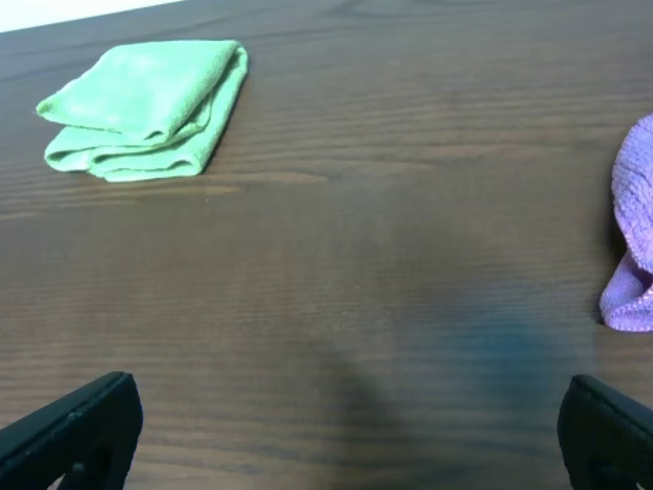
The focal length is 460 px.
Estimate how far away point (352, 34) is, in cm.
43.0
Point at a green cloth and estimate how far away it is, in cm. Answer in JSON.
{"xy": [142, 110], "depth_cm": 35.4}
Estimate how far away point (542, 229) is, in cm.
25.7
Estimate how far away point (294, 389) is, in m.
0.22
